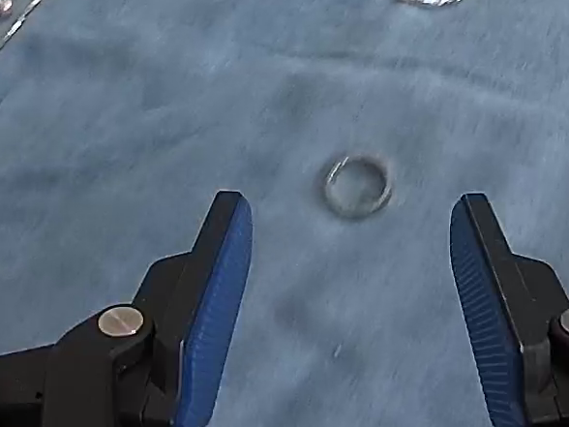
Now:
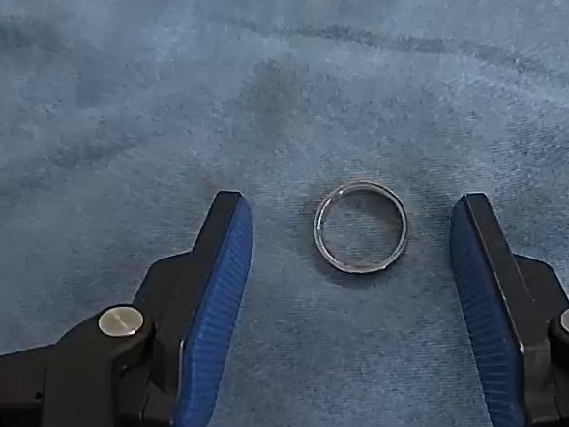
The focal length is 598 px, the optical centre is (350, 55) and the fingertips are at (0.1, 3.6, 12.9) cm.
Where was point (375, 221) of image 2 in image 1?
[368, 179]
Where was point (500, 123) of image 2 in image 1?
[457, 113]
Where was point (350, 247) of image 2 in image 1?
[351, 196]
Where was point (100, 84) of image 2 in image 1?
[162, 90]
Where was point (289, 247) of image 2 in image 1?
[307, 201]
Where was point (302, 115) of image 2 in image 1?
[319, 111]
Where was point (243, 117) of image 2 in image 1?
[275, 113]
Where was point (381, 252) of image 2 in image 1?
[372, 198]
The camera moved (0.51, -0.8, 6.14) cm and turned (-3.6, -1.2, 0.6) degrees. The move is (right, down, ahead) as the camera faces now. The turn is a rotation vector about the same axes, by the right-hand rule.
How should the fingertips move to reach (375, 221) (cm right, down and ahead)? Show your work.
In image 1: (368, 179)
Lens distortion: small
Corrected for the turn = (368, 179) rotated by (3.6, 1.2, -0.6) degrees = (381, 140)
Parallax in y = 140 - 221 = -81 px
Pixels from centre = 140 - 55 = 85 px
Depth = (focal length * move down - pixels from centre * move ahead) / parallax = (598 * (-0.8) - 85 * 6.14) / (-81) = (-478.4 - 521.9) / (-81) = -1000.3 / (-81) = 12.3 cm
Right of the camera = (x - centre x) * depth / focal length = (375 - 350) * 12.3 / 598 = 0.5 cm
Down from the camera = (y - centre y) * depth / focal length = (221 - 55) * 12.3 / 598 = 3.4 cm
From the fingertips = (right, down, depth) - fingertips = (0.5, 3.4, 12.3) - (0.1, 3.6, 12.9) = (0.4, -0.2, -0.6) cm
Is that point where the fingertips would close? yes
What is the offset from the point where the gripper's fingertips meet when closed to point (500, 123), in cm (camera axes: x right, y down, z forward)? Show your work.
In image 1: (457, 113)
Lens distortion: small
Corrected for the turn = (457, 113) rotated by (3.6, 1.2, -0.6) degrees = (470, 74)
Parallax in y = 74 - 123 = -49 px
Pixels from centre = 74 - 55 = 19 px
Depth = (focal length * move down - pixels from centre * move ahead) / parallax = (598 * (-0.8) - 19 * 6.14) / (-49) = (-478.4 - 116.66) / (-49) = -595.06 / (-49) = 12.1 cm
Right of the camera = (x - centre x) * depth / focal length = (500 - 350) * 12.1 / 598 = 3.0 cm
Down from the camera = (y - centre y) * depth / focal length = (123 - 55) * 12.1 / 598 = 1.4 cm
From the fingertips = (right, down, depth) - fingertips = (3.0, 1.4, 12.1) - (0.1, 3.6, 12.9) = (2.9, -2.2, -0.8) cm
Is that point where the fingertips would close? no
